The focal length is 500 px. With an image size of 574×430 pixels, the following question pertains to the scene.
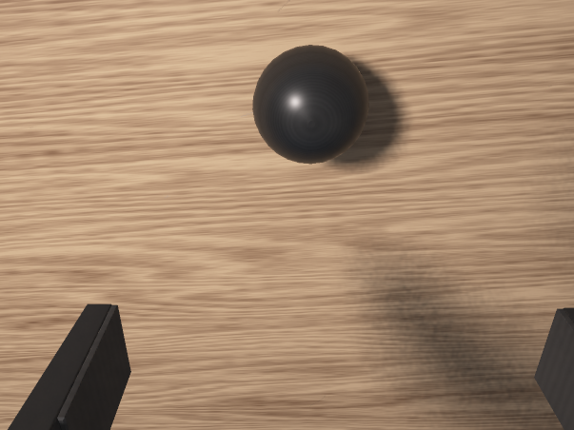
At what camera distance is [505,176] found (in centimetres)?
22.0

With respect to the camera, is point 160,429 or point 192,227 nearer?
point 192,227

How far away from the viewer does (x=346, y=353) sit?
0.890 feet

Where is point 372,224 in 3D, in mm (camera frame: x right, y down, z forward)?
(40, 4, 233)

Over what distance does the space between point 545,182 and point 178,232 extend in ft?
0.550

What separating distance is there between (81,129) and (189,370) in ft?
0.482

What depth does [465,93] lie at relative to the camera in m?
0.203

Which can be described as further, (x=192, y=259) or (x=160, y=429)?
(x=160, y=429)

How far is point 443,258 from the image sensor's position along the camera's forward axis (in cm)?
24.1

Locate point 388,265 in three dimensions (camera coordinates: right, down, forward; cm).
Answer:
(4.9, 2.5, 24.4)

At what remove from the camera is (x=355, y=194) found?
0.740 feet

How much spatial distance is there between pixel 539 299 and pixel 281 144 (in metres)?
0.163

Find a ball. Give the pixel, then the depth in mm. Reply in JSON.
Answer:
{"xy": [310, 104], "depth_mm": 163}

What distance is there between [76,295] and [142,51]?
134 mm

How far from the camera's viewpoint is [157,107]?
0.207 metres

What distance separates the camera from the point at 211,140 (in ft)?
0.703

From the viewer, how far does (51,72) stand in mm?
201
